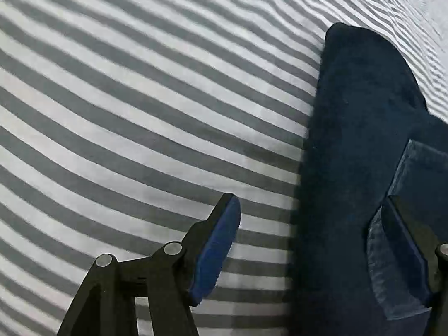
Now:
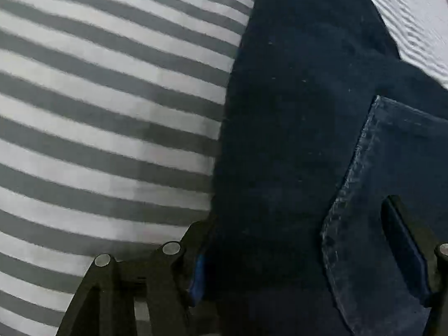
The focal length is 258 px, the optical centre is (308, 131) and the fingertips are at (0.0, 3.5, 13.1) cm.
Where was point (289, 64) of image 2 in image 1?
[346, 113]
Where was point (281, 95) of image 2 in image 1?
[340, 139]
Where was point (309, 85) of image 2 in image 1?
[360, 131]
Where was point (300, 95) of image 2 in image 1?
[354, 138]
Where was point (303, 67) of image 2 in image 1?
[356, 116]
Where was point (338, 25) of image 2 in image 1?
[381, 84]
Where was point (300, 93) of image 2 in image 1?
[354, 137]
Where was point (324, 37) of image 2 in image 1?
[371, 93]
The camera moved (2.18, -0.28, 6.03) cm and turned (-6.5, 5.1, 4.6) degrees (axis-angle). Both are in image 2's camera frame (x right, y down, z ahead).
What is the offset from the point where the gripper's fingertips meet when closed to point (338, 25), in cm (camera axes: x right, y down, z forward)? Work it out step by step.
In image 1: (381, 84)
Lens distortion: too large to triangulate
Depth by eye ≈ 14.0 cm
Right of the camera ≈ 1.7 cm
Down from the camera ≈ -6.1 cm
From the fingertips = (right, down, depth) − fingertips = (1.7, -6.1, 14.0) − (0.0, 3.5, 13.1) = (1.7, -9.6, 0.9) cm
If I closed now, would that point be between the fingertips? no
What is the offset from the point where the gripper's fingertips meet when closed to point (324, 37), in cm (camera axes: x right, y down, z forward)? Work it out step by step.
In image 1: (371, 93)
Lens distortion: too large to triangulate
Depth by eye ≈ 13.1 cm
Right of the camera ≈ 0.8 cm
Down from the camera ≈ -5.0 cm
From the fingertips = (right, down, depth) − fingertips = (0.8, -5.0, 13.1) − (0.0, 3.5, 13.1) = (0.8, -8.5, 0.0) cm
If I closed now, would that point be between the fingertips? no
